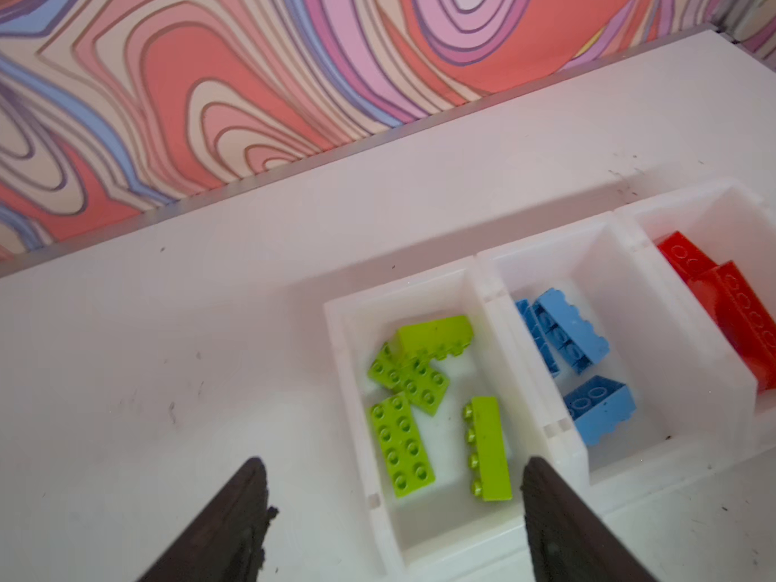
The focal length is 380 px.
(1) Determine if the end effector, advanced 7 cm along its pointing direction, would still be short of the lime green lego at <491, 485>.
Solution: yes
(2) I need to know whether the blue brick at <600, 403> is less than 40 cm from the hand's fingertips.
Solution: yes
(3) Estimate how far the lime green lego at <491, 485> sits to the left or right of the gripper tips.
Solution: Probably 6.7 cm to the right.
